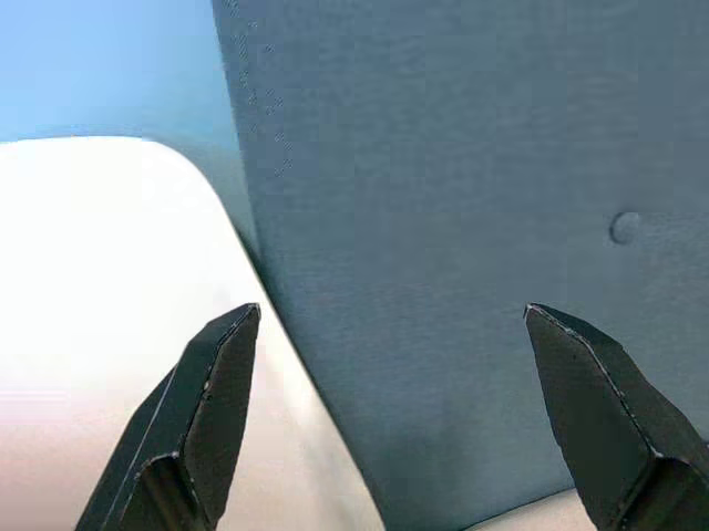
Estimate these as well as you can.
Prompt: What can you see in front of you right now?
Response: Two dark gripper fingers are in front of a large grey-blue surface that looks like fabric, with a pale, rounded-corner shape on the left and a light blue area behind it.

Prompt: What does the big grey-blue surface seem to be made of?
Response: It seems to be made of woven fabric.

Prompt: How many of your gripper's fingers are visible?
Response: Two fingers

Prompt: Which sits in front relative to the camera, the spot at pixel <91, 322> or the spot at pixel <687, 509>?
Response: Should be the spot at pixel <687, 509>.

